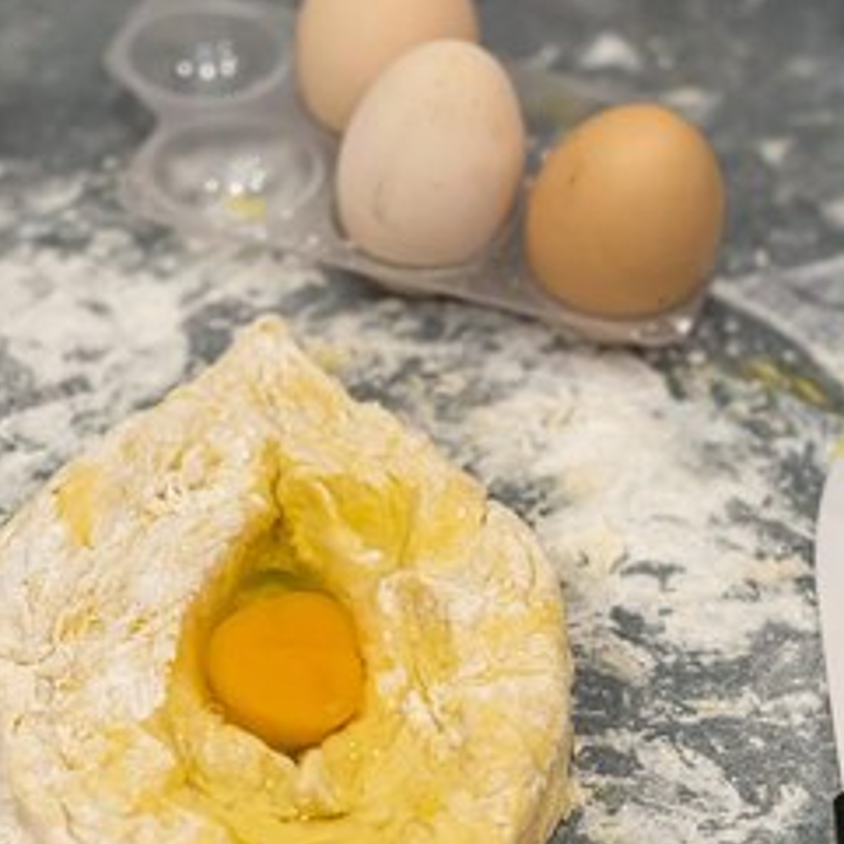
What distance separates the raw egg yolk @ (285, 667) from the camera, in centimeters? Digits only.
79.7
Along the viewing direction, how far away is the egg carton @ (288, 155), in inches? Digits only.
39.0
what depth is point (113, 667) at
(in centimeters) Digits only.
79.1
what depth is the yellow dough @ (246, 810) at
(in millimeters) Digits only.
783
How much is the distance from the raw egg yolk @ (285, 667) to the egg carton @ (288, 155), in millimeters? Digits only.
236
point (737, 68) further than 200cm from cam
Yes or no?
No
